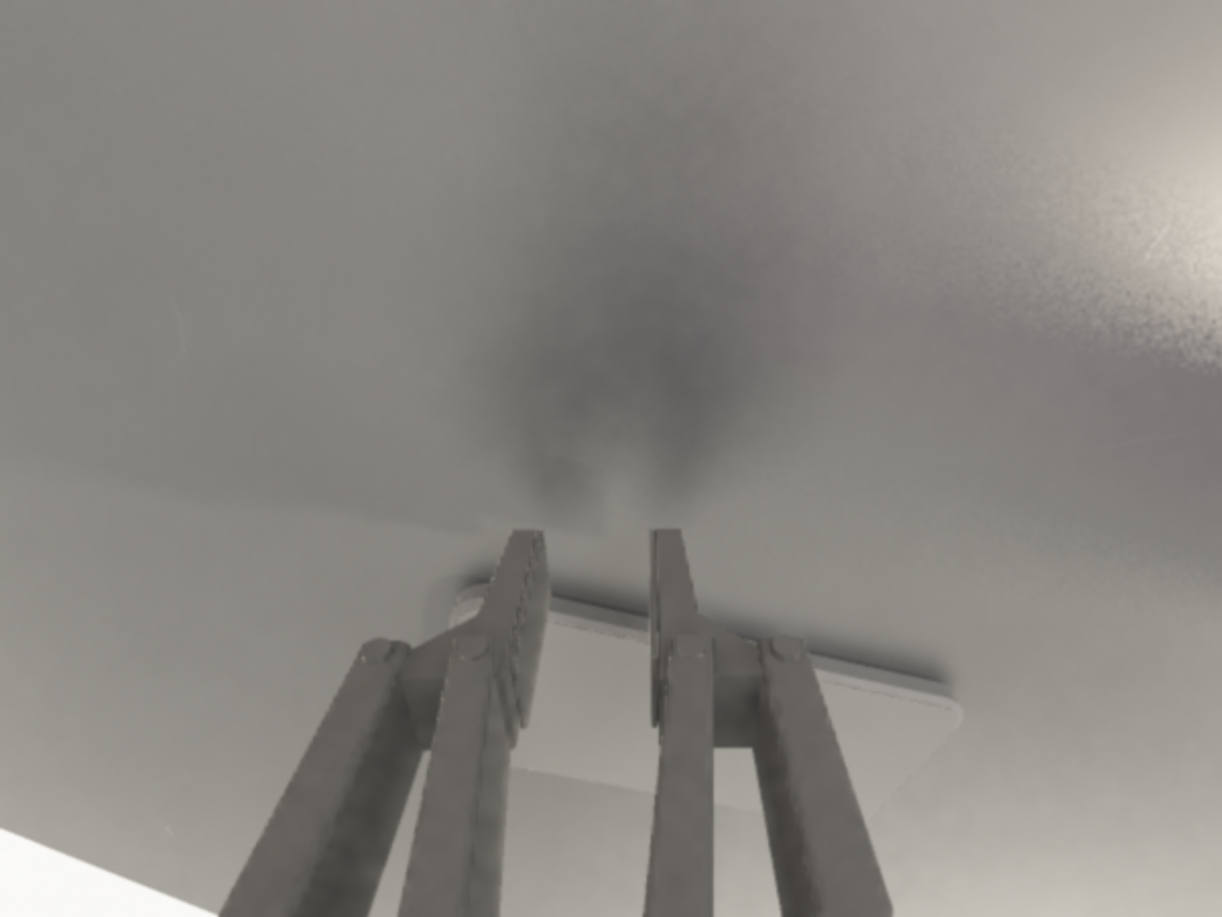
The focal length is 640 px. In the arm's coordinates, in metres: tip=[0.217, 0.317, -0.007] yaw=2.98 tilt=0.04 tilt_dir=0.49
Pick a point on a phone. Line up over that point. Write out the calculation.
Phone: pixel (621, 745)
Spot straight below the gripper: (604, 519)
Offset right in the picture ≈ 0.003 m
Offset up in the picture ≈ -0.075 m
Picture right, in the arm's axes = (cos(yaw), sin(yaw)) = (cos(2.98), sin(2.98)) = (-0.987, 0.161)
Picture up, in the arm's axes = (-sin(yaw), cos(yaw)) = (-0.161, -0.987)
Move = offset right · picture right + offset up · picture up = 0.003 · (-0.987, 0.161) + (-0.075) · (-0.161, -0.987) = (0.009, 0.075) m
Goal = tip + move = (0.217, 0.317) + (0.009, 0.075) = (0.226, 0.392) m
Length of the move = √(0.009² + 0.075²) = 0.076 m
Lined up to begin with (within 0.02 m)? 0.076 ≥ 0.02, so no
